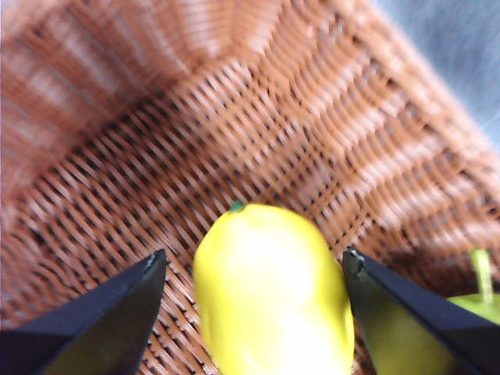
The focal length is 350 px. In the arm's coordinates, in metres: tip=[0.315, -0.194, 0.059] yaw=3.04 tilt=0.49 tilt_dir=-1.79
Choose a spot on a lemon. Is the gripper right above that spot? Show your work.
Lemon: at (269, 305)
Spot straight below the gripper: (255, 259)
Error right in the image ~ 0.003 m
Error up in the image ~ -0.013 m
Image right, in the arm's axes = (cos(yaw), sin(yaw)) = (cos(3.04), sin(3.04)) = (-0.995, 0.101)
Image up, in the arm's axes = (-sin(yaw), cos(yaw)) = (-0.101, -0.995)
Move = error right * image right + error up * image up = 0.003 * (-0.995, 0.101) + (-0.013) * (-0.101, -0.995) = (-0.002, 0.013) m
Goal = tip + move = (0.315, -0.194) + (-0.002, 0.013) = (0.313, -0.181) m
Length of the move = sqrt((-0.002)**2 + 0.013**2) = 0.013 m
Lined up (within 0.02 m)? 0.013 < 0.02, so yes
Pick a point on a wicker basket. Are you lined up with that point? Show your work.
Wicker basket: at (328, 133)
Spot straight below the gripper: (255, 259)
Error right in the image ~ 0.037 m
Error up in the image ~ 0.057 m
Image right, in the arm's axes = (cos(yaw), sin(yaw)) = (cos(3.04), sin(3.04)) = (-0.995, 0.101)
Image up, in the arm's axes = (-sin(yaw), cos(yaw)) = (-0.101, -0.995)
Move = error right * image right + error up * image up = 0.037 * (-0.995, 0.101) + 0.057 * (-0.101, -0.995) = (-0.043, -0.053) m
Goal = tip + move = (0.315, -0.194) + (-0.043, -0.053) = (0.272, -0.247) m
Length of the move = sqrt((-0.043)**2 + (-0.053)**2) = 0.068 m
Lined up (within 0.02 m)? 0.068 >= 0.02, so no
